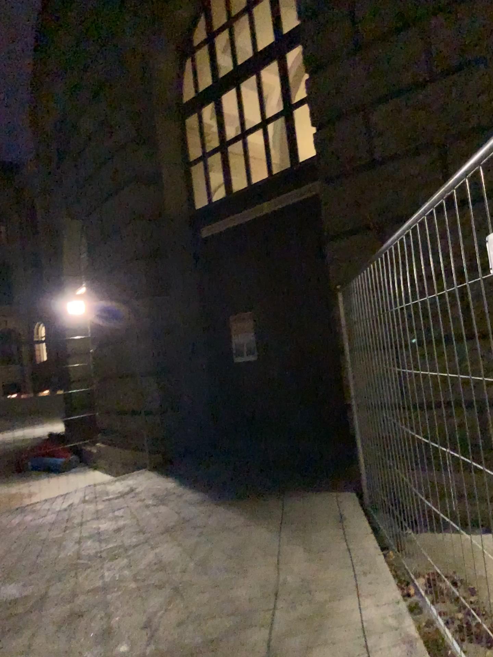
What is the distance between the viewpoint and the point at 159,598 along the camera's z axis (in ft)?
10.1

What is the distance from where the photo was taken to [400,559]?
2.90 m

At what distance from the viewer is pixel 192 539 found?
392 cm

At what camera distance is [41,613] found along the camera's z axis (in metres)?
3.07

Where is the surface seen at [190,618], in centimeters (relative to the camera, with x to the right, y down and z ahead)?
(-28, 151, 279)

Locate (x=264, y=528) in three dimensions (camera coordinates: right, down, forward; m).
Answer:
(0.14, 1.49, 3.95)

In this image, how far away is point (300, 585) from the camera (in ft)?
9.92

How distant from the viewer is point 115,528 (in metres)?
4.41

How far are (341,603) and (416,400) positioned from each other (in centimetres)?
120

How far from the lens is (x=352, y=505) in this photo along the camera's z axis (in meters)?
4.21

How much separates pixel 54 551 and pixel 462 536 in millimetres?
3194

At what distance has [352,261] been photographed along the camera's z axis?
4.71m

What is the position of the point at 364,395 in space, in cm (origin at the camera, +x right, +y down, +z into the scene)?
(83, 52, 382)

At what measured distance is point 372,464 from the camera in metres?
3.72
